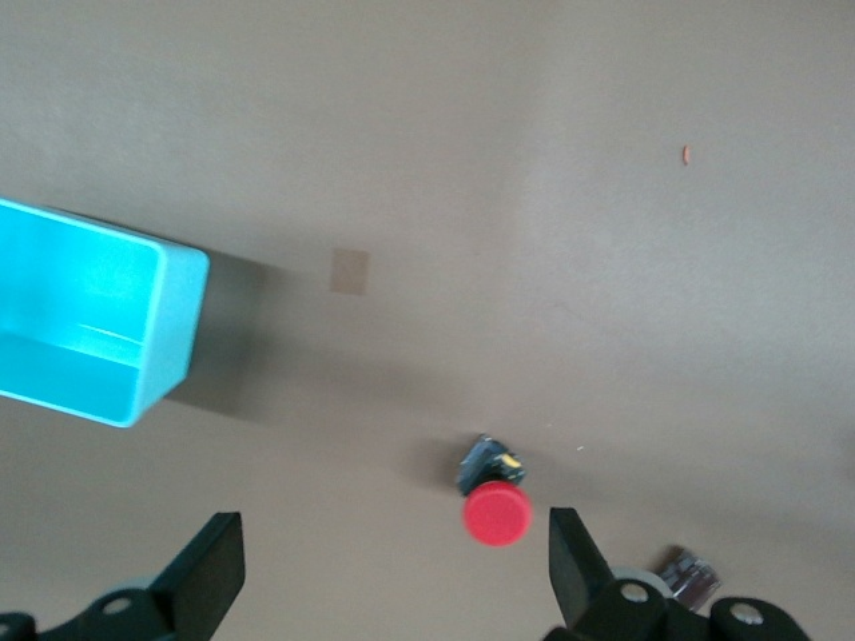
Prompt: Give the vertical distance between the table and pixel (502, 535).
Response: 77 mm.

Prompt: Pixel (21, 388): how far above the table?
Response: 63 mm.

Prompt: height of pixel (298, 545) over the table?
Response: 0 mm.

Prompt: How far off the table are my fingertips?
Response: 197 mm.

